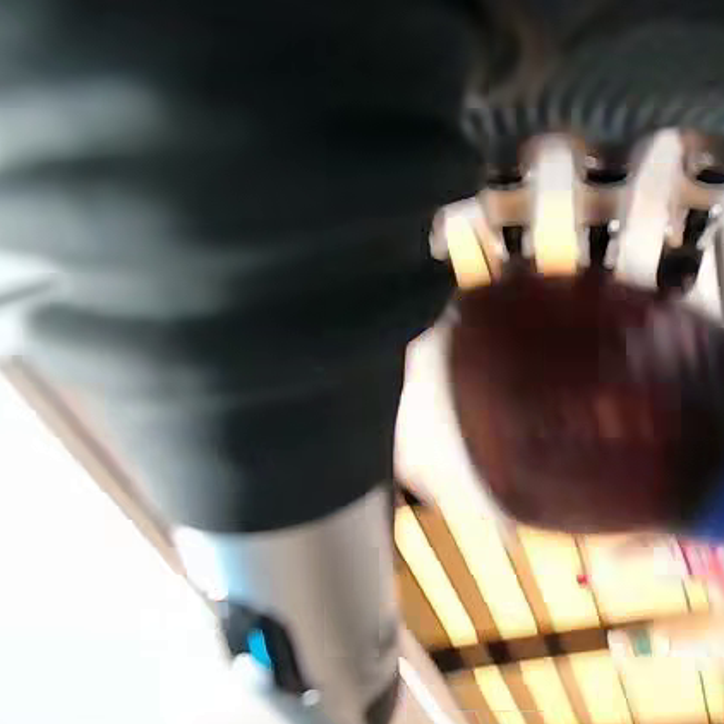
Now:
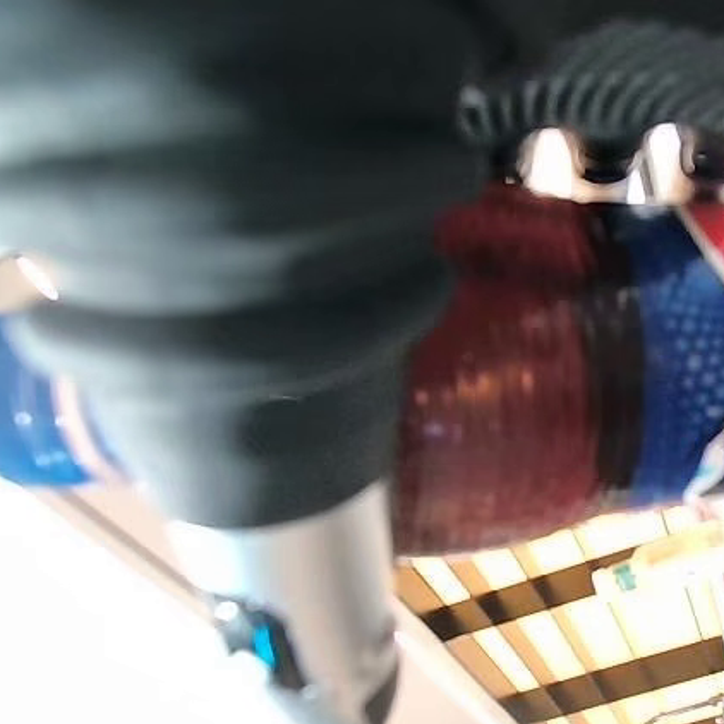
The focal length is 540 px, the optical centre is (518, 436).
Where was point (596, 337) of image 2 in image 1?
moved
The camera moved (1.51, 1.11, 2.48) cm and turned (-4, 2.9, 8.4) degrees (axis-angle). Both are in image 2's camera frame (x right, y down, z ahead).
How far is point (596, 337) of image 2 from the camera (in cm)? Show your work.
In image 1: it moved, so can't triangulate
Estimated depth ≈ 9.8 cm
